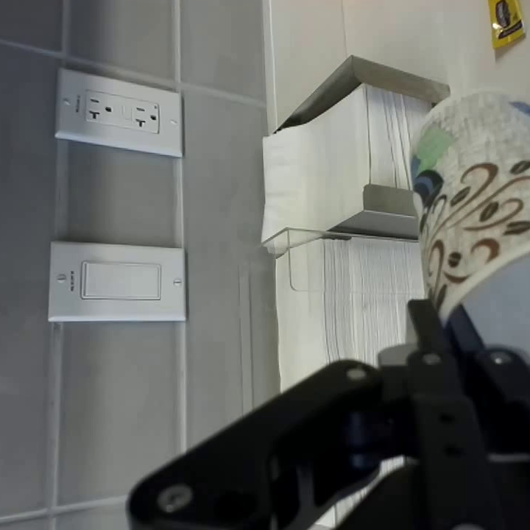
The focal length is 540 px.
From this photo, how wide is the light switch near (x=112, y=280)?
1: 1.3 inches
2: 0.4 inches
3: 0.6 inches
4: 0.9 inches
1
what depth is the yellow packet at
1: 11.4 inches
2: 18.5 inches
2
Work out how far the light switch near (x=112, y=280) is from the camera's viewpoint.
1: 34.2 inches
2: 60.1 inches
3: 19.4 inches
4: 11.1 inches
3
